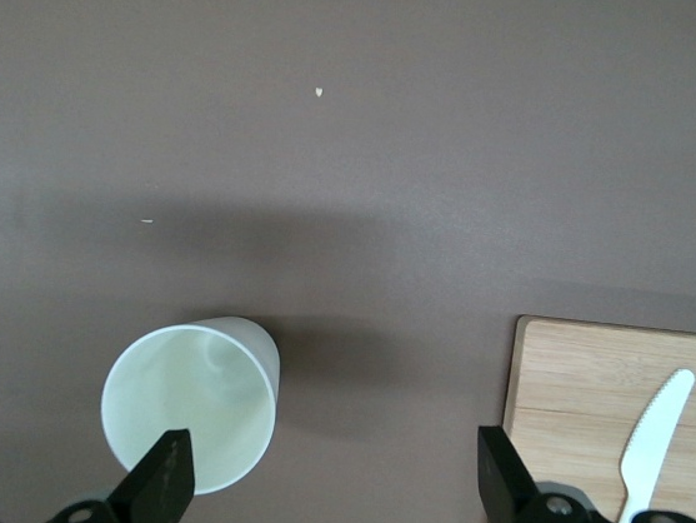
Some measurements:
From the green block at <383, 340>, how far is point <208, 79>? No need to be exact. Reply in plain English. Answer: I can't spot any green block.
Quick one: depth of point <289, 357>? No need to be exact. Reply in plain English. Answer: 292 millimeters, roughly.
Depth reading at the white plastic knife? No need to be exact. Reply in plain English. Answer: Looks like 275 millimeters.
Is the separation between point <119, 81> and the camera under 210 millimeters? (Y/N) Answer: N
